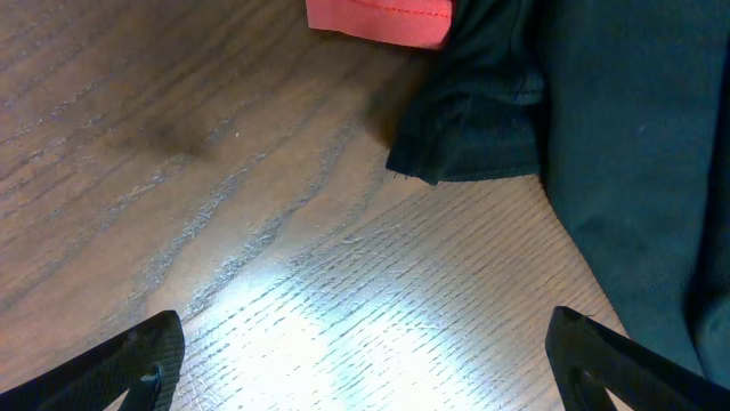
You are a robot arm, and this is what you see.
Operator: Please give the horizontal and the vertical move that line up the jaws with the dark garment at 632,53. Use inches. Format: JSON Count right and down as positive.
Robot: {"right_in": 4.2, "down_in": -2.6}
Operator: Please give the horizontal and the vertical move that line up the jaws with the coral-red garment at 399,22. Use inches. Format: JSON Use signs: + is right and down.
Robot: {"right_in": 0.6, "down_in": -3.0}
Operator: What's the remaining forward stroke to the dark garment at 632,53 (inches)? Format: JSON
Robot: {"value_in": 3.3}
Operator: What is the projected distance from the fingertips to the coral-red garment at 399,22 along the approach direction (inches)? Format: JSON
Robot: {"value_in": 3.3}
